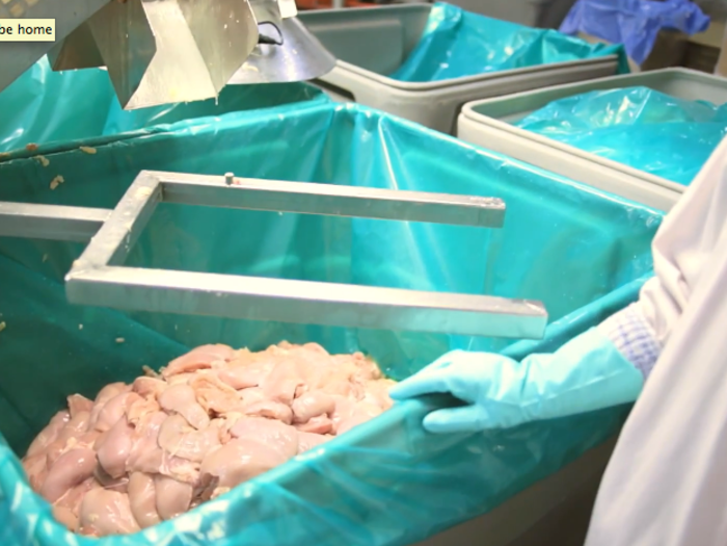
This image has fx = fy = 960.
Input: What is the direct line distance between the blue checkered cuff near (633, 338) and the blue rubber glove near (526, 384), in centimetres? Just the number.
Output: 13.6
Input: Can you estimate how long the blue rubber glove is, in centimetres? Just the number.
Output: 27.6
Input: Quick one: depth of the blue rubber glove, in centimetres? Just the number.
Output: 107.2
